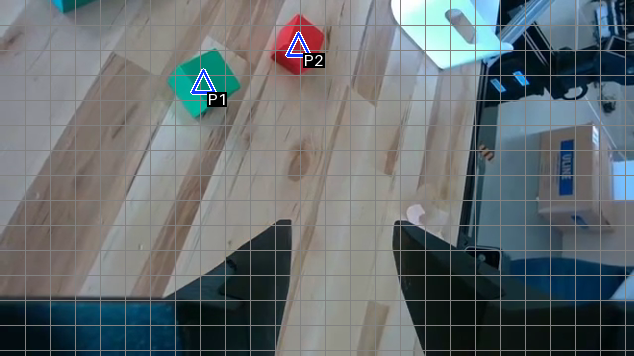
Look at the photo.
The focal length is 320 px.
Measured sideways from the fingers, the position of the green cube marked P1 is 85 mm to the left.
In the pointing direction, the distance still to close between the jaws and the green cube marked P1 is 120 mm.
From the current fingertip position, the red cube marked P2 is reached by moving 27 mm to the left, 71 mm up and 182 mm forward.
